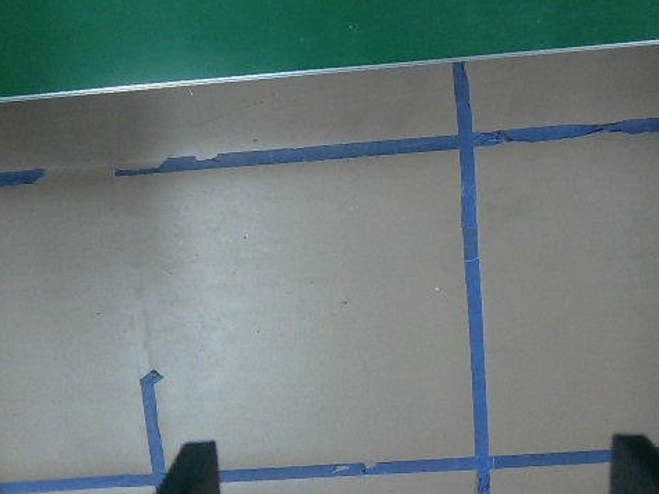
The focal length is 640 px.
Is pixel <373, 82> nearer than 300 millimeters to the camera or not? Answer yes or no. -> No.
How far away from the viewer does pixel <85, 8> sit (millimetres)? -> 379 millimeters.
Is it pixel <375, 393> or pixel <641, 18> that's closer to the camera? -> Pixel <641, 18>.
How far would I have to move to get from pixel <373, 82> to pixel <85, 8> in a straight line (millimetres)? -> 186 millimeters.
